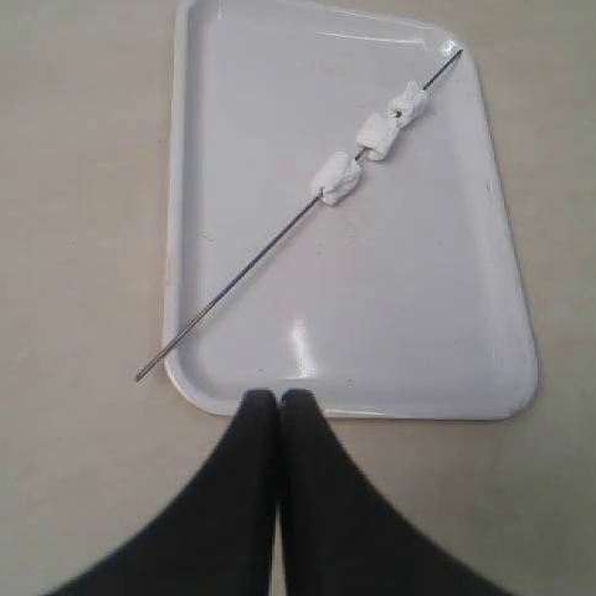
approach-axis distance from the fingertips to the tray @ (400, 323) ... 19.8cm.
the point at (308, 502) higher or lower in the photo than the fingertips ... Lower.
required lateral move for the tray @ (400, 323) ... Right.
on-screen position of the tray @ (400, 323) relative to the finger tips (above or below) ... Above.
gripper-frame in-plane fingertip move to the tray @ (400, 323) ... Right by 6.7cm; down by 7.1cm.
